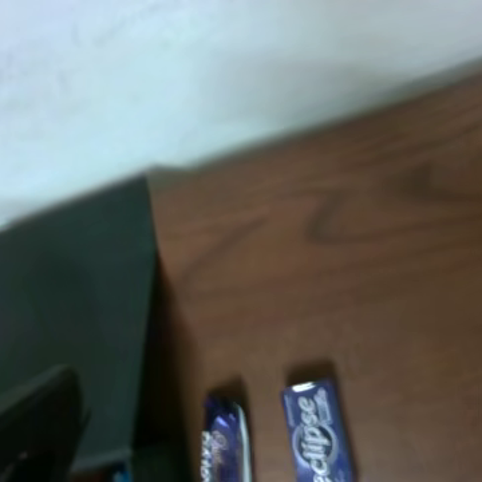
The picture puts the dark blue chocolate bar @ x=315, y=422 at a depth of 12.1 inches.
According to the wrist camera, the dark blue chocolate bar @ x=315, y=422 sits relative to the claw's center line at 6.9 inches down.
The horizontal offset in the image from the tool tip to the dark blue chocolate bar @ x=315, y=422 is 1.0 inches right.
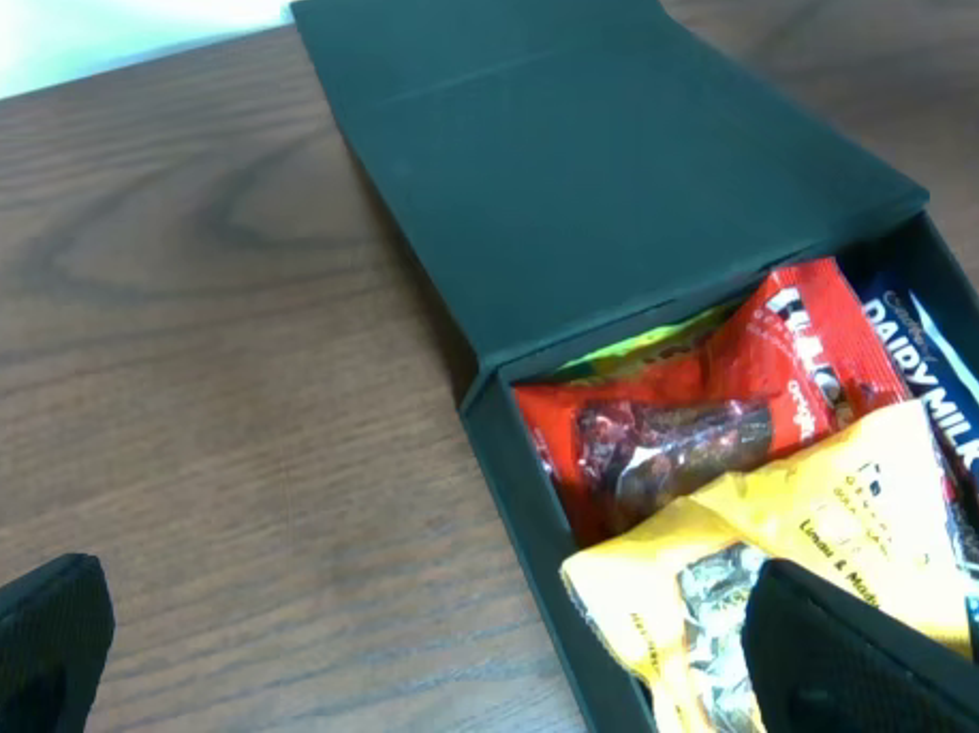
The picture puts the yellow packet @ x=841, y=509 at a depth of 9.8 inches.
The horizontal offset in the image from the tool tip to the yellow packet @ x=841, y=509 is 6.0 inches right.
